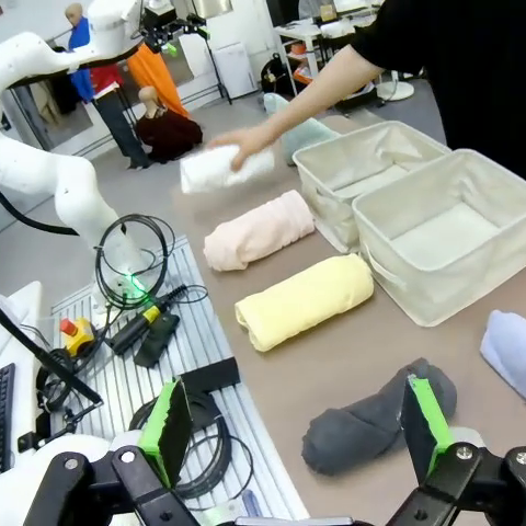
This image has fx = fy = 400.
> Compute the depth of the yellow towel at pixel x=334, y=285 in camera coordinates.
The camera is 637 millimeters from the yellow towel at pixel x=334, y=285.
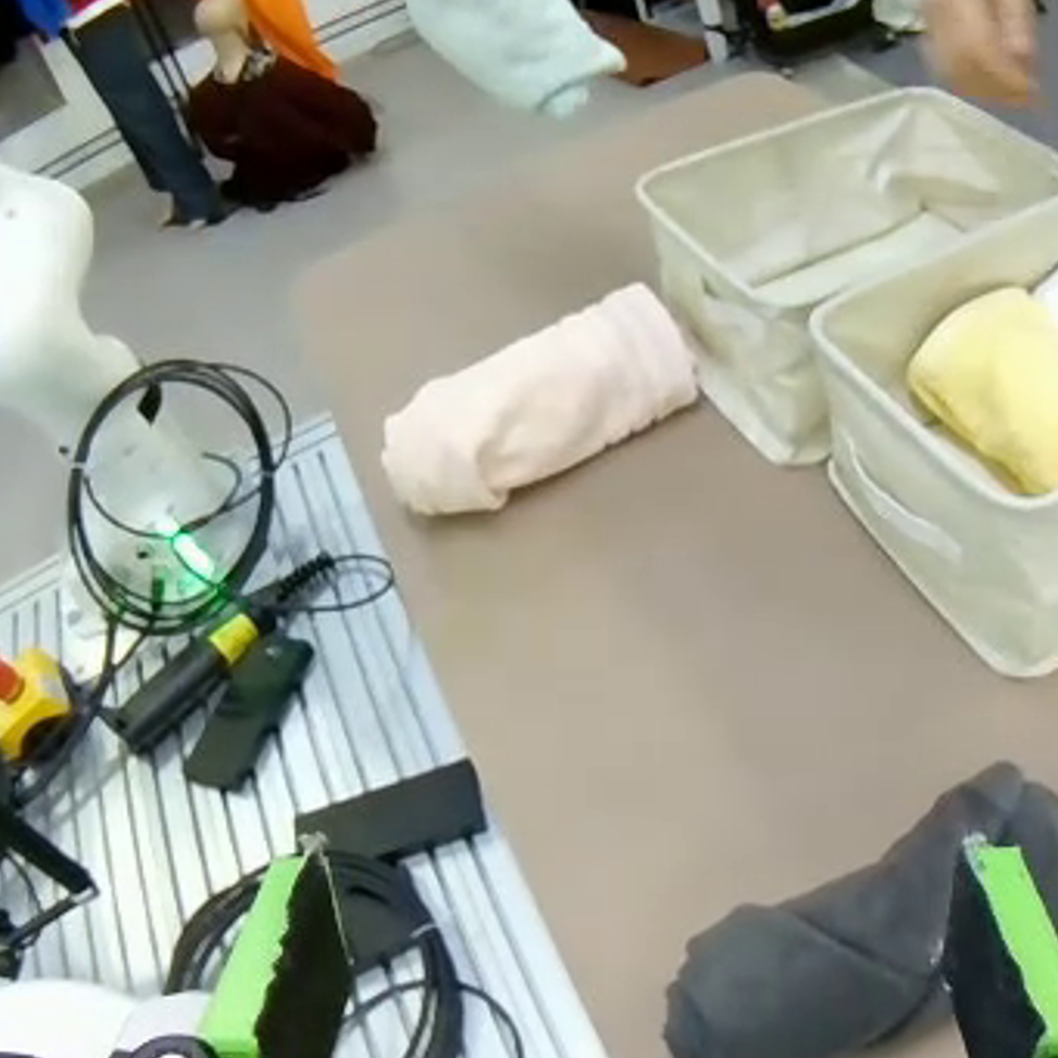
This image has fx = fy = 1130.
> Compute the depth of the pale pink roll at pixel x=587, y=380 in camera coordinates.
The camera is 779 millimeters from the pale pink roll at pixel x=587, y=380.
